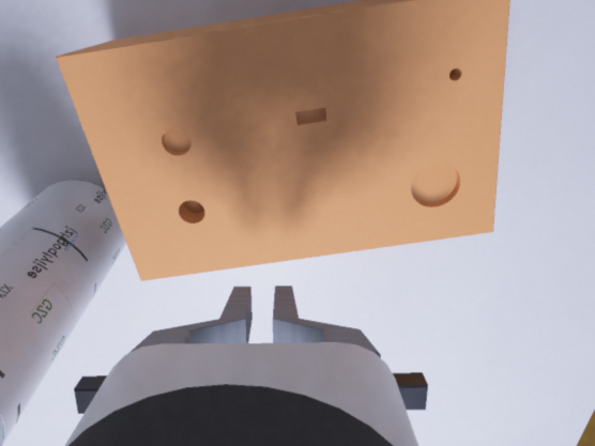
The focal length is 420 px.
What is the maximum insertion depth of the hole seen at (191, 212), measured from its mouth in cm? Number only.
1.0
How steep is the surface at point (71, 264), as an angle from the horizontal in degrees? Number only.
90
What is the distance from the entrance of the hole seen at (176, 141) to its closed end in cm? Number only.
0.4
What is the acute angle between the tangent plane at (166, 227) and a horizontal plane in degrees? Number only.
0
